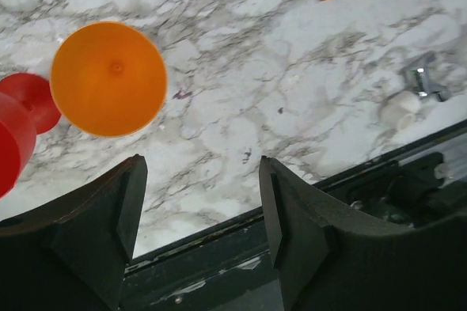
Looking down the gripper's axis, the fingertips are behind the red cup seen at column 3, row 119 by 6.1 centimetres.
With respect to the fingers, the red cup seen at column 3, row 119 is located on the left.
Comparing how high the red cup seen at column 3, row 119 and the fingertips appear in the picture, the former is higher.
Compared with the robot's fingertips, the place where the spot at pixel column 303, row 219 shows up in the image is lower.
